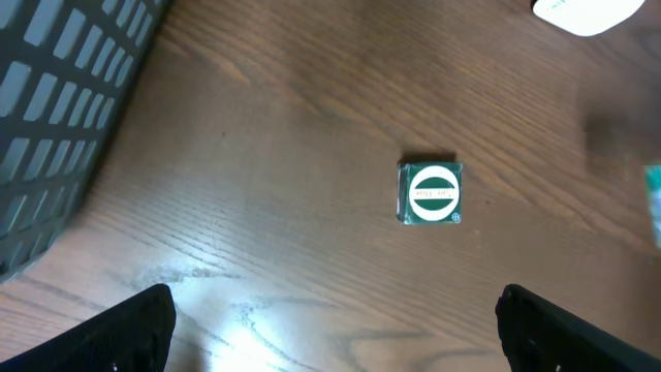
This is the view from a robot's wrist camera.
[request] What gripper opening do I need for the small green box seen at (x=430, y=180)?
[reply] roughly 67 mm
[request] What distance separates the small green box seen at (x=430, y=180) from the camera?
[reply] roughly 342 mm
